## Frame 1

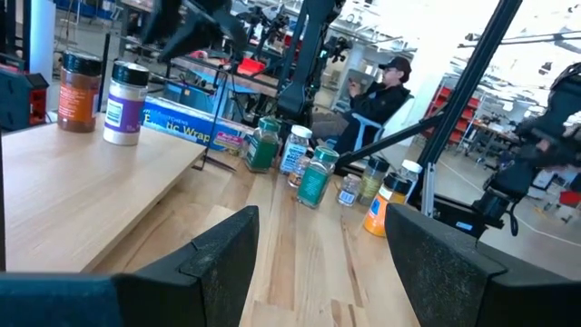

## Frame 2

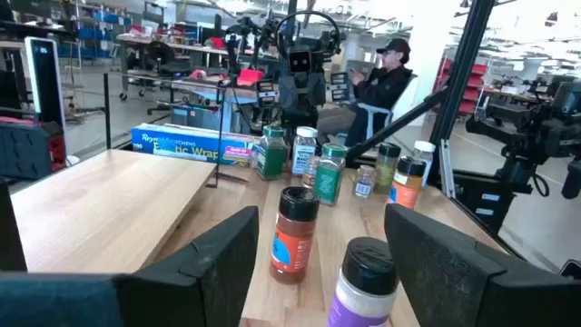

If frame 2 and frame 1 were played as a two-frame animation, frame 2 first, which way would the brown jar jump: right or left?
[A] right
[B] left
B
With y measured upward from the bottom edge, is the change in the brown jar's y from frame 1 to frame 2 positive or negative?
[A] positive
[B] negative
B
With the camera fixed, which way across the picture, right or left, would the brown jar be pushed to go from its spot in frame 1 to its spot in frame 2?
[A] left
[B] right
B
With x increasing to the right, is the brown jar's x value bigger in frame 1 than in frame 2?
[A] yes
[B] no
B
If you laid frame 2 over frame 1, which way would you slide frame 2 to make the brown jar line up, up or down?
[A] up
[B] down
A
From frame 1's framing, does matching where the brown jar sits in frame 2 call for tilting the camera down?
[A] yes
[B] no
B
